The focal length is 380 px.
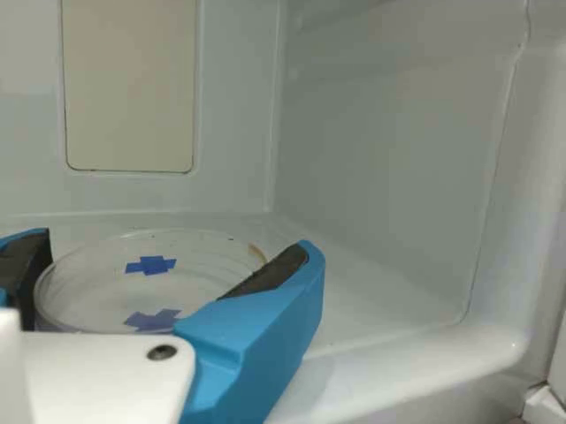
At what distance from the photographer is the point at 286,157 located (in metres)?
0.374

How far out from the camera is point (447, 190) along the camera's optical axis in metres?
0.207

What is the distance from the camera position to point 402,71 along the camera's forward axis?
234mm

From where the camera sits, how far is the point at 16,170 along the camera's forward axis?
0.310 meters

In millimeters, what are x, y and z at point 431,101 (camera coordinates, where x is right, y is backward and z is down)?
(80, -215, -61)

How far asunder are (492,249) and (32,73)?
0.336m

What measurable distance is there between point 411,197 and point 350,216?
0.063 m

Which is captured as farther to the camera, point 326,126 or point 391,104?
point 326,126

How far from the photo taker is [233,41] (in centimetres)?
35.8

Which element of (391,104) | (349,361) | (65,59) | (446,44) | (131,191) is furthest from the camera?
(131,191)

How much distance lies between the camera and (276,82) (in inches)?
14.93

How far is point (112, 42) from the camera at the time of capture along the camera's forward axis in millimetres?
315

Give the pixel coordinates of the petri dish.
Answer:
[106,292]

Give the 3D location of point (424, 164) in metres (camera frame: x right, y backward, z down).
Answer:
(0.079, -0.220, -0.027)

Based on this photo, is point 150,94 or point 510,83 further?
point 150,94

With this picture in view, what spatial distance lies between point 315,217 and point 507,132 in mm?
177

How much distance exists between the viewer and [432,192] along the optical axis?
216 mm

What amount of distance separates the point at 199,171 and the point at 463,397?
0.286 meters
